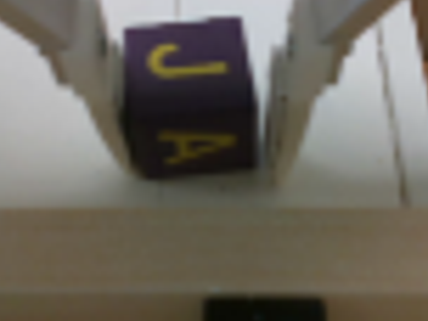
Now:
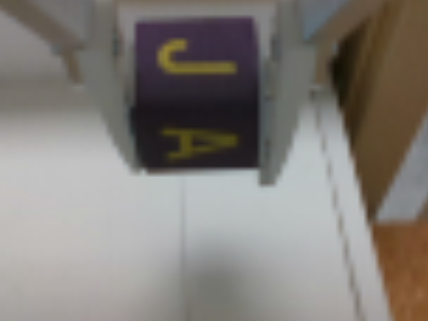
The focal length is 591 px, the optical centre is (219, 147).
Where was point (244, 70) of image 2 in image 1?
moved
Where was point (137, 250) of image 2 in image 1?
[120, 6]
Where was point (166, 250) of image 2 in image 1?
[154, 7]
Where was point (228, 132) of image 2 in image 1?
moved
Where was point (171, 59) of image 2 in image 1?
moved
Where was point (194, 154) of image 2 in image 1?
moved
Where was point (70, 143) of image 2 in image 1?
out of view
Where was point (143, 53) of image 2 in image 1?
moved
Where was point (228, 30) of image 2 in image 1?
moved
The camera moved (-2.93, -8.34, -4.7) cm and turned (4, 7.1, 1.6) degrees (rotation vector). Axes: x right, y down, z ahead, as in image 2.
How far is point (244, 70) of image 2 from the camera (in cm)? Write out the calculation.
Match in image 1: it moved, so can't triangulate
Depth ≈ 17.5 cm
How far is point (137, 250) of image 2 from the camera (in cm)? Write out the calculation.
Match in image 1: (120, 6)
Lens distortion: small
Corrected for the turn = (120, 6) rotated by (-4, -7.1, -1.6) degrees = (41, 49)
Disparity in y = 49 − 250 = -201 px
Pixels from centre = 49 − 147 = -98 px
Depth = (focal length × move down − pixels from centre × move ahead) ÷ disparity = (591 × (-8.34) − (-98) × (-4.7)) ÷ (-201) = (-4928.94 − 460.6) ÷ (-201) = -5389.54 ÷ (-201) = 26.8 cm
